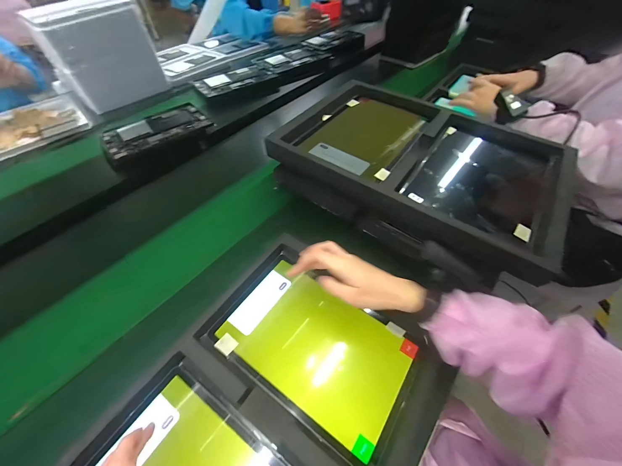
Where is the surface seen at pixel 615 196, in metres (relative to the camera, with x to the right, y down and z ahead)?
(0.597, -0.072, 0.520)

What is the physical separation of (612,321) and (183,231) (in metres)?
1.18

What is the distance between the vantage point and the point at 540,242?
0.33 meters

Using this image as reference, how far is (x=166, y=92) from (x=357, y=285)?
37.37 inches

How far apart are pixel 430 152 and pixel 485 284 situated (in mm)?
237

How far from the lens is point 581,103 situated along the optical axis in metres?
0.55

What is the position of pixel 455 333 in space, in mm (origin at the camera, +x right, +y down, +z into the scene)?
(159, 111, 292)

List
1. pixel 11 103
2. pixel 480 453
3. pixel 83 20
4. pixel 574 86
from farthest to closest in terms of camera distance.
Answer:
1. pixel 11 103
2. pixel 83 20
3. pixel 574 86
4. pixel 480 453

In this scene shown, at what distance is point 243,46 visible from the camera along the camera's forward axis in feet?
3.74

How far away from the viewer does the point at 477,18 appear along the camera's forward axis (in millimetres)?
771

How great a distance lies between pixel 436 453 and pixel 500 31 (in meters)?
0.95

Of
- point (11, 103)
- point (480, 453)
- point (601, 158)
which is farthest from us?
point (11, 103)

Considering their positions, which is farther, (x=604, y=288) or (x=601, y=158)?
(x=604, y=288)

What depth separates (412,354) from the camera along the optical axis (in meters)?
0.35

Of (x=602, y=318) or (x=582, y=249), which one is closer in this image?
(x=582, y=249)

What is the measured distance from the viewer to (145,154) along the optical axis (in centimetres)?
62.5

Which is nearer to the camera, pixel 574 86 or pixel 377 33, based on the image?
pixel 574 86

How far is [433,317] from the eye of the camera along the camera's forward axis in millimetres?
307

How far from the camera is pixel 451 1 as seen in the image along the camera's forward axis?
33.49 inches

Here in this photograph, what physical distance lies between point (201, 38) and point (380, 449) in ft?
4.92

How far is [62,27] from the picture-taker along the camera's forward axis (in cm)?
64.8

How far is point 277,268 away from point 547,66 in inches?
32.33

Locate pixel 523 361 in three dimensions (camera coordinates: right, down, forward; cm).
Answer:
(23.6, 14.3, 29.6)
